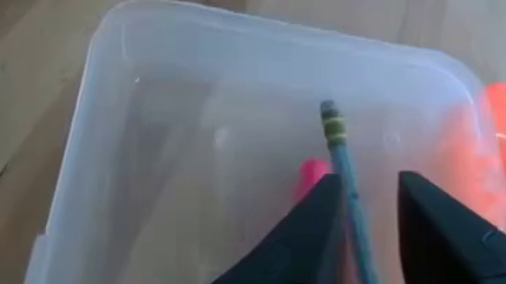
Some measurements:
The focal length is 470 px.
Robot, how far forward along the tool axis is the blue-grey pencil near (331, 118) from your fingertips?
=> About 7.5cm.
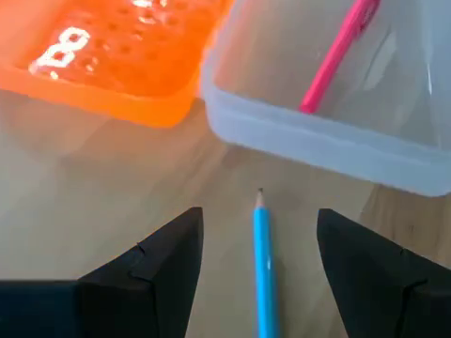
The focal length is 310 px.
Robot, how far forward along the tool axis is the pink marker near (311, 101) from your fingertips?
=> About 8.1cm.
